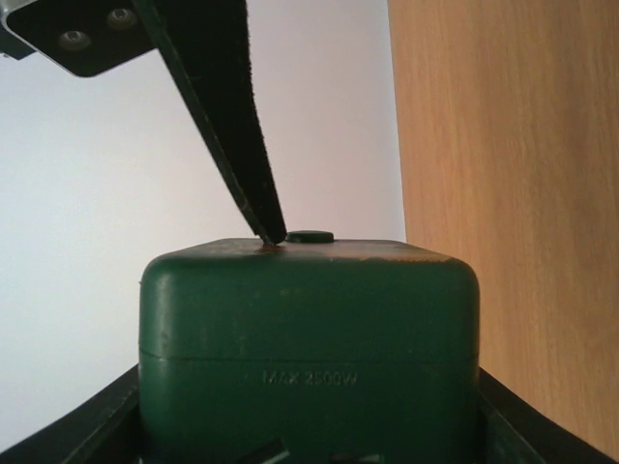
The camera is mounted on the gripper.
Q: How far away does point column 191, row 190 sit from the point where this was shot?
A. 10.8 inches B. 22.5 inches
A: B. 22.5 inches
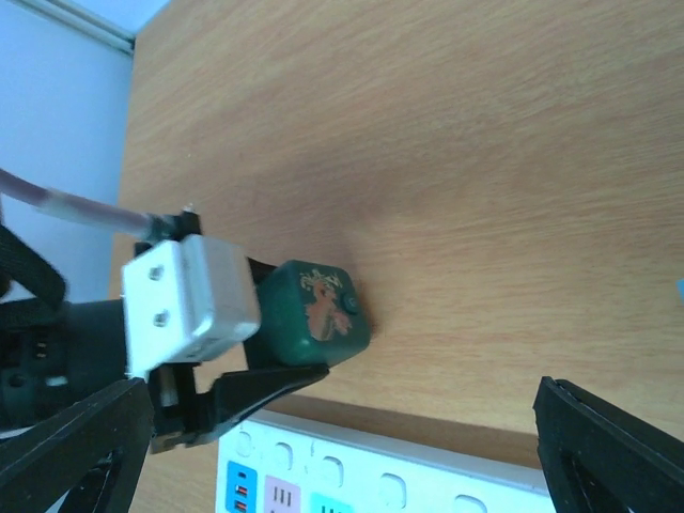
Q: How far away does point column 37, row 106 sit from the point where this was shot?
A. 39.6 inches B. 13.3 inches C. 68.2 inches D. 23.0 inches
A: D. 23.0 inches
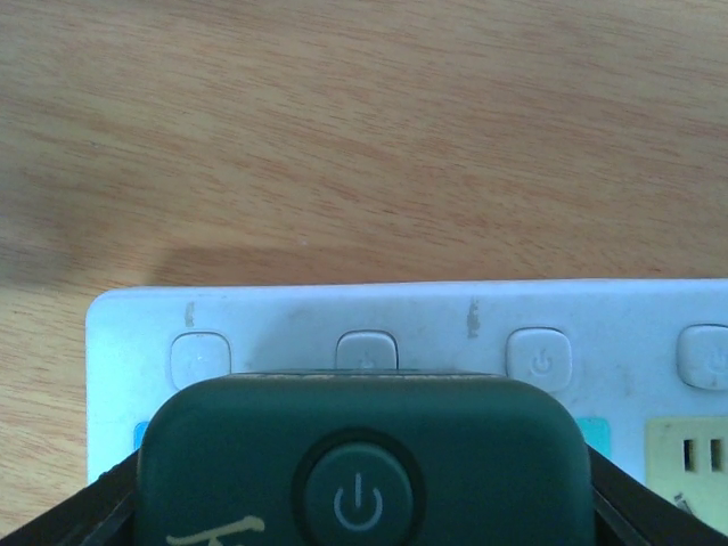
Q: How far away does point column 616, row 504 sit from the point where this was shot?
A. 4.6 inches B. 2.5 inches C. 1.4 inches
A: B. 2.5 inches
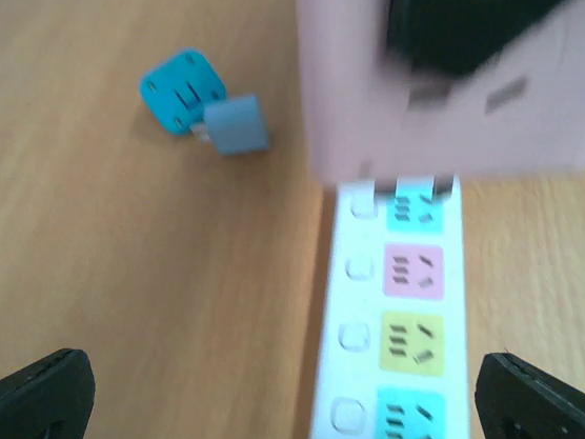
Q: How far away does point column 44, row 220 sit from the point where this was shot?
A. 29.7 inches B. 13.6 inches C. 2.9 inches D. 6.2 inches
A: B. 13.6 inches
